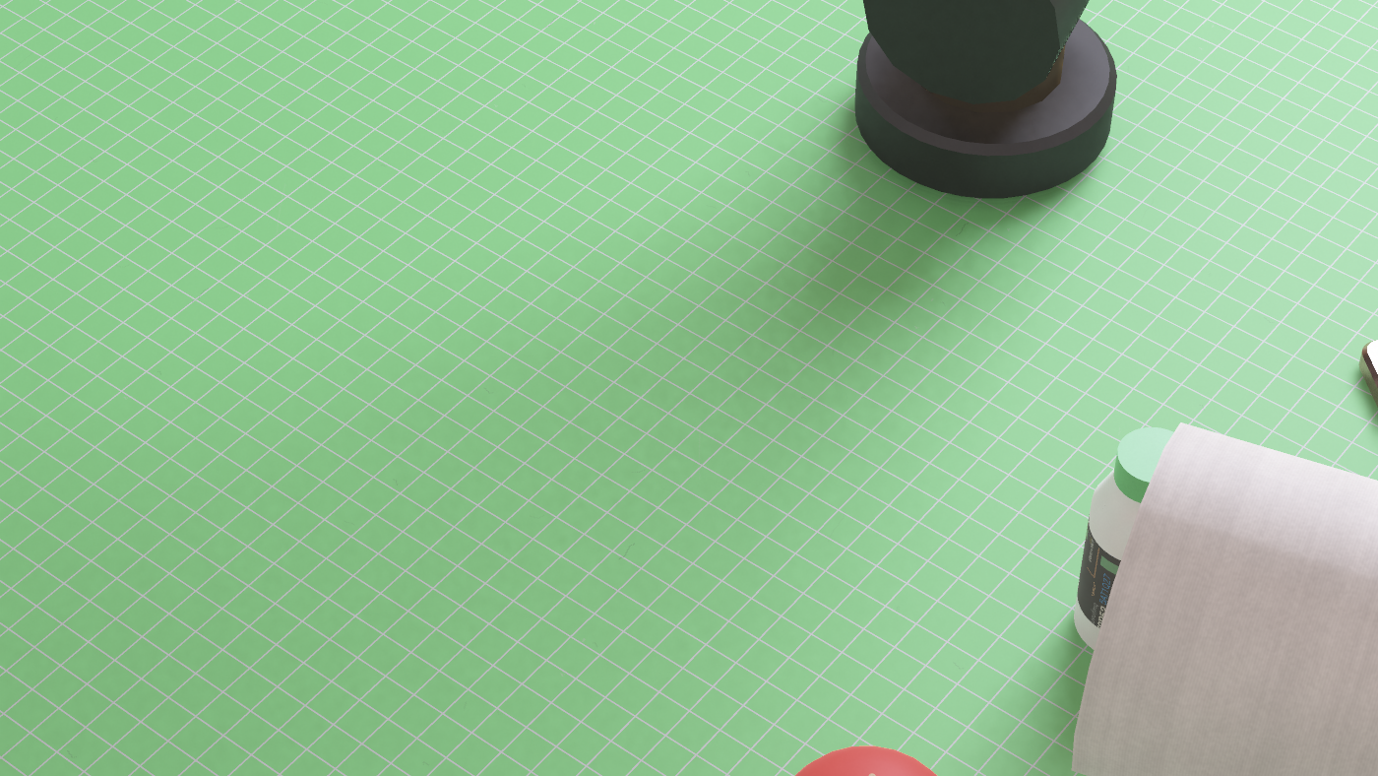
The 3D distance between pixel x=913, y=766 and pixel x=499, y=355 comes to 0.3 m.
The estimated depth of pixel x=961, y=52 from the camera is 1.3 m.
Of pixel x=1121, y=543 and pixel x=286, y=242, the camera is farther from pixel x=286, y=242.
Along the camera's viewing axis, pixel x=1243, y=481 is 0.5 m out.
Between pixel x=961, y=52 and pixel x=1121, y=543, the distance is 0.3 m.
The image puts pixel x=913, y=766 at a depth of 1.0 m.
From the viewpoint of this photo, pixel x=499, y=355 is 1.3 m away.
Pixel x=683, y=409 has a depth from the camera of 1.2 m.
